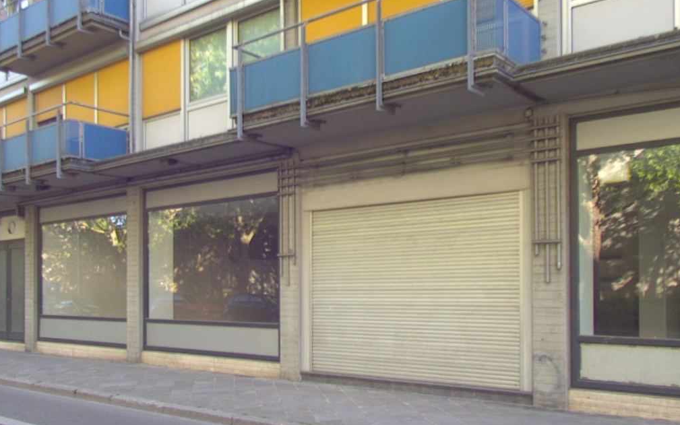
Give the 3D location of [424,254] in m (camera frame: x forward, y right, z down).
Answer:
(9.29, 1.13, 0.57)

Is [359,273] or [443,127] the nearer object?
[443,127]

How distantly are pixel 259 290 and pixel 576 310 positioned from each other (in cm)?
1431

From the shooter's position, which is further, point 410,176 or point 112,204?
point 112,204

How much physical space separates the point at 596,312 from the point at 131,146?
28.8 feet

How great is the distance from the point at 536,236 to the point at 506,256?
494mm

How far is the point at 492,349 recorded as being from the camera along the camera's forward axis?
8.62 metres

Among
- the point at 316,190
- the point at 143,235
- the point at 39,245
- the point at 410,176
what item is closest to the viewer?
the point at 410,176

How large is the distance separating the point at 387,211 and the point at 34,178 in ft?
24.0

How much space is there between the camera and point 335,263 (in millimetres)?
10130

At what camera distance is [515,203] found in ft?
28.4

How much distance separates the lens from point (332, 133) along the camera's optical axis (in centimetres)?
976

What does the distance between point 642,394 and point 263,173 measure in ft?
20.6

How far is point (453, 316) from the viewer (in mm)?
8897

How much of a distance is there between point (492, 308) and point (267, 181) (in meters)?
4.26

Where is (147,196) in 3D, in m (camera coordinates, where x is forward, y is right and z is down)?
(12.86, -3.73, -0.32)

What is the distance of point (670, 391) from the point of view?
7.42m

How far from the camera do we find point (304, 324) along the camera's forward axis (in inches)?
407

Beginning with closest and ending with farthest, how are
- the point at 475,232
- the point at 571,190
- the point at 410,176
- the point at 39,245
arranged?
the point at 571,190, the point at 475,232, the point at 410,176, the point at 39,245

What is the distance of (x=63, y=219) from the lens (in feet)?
47.7

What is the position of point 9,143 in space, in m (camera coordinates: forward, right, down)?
(13.26, -6.73, -1.38)

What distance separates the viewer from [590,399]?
7851mm

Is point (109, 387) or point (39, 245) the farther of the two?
point (39, 245)
